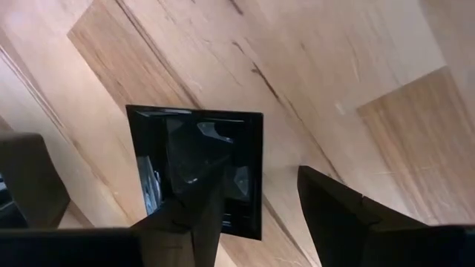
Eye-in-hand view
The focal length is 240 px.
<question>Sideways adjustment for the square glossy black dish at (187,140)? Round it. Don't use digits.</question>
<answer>Left four centimetres.</answer>
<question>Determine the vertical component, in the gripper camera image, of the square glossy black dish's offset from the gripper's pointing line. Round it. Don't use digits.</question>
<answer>Up one centimetre.</answer>
